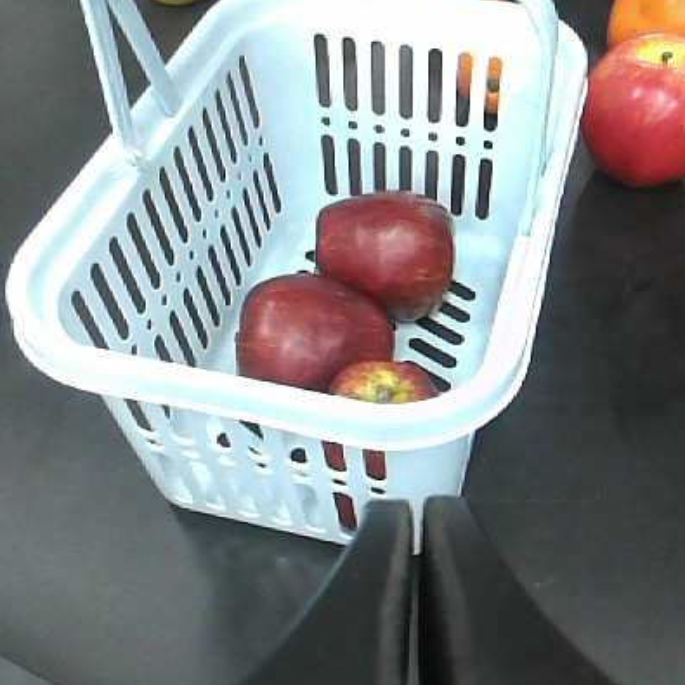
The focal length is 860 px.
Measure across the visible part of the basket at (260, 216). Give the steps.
Physical span ≈ 19.7 cm
Edge pixels: (75, 177), (545, 276)
Span in pixels = √((545 − 75)² + (276 − 177)²) = 480 px
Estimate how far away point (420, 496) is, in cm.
35.6
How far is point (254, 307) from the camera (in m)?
0.420
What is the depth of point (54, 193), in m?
0.583
